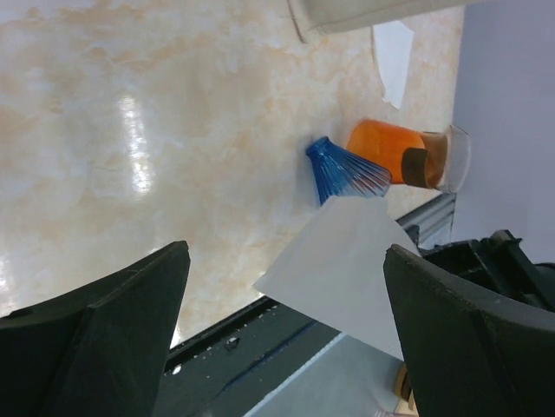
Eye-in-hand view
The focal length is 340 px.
distance from camera to the spot at 419,358: 108mm.
the spot at 88,23 depth estimate: 213mm.
distance camera to the spot at 108,83: 229mm.
distance camera to the spot at 477,299: 85mm.
the spot at 19,145 distance from lens: 201mm.
the spot at 185,277 z-depth: 145mm.
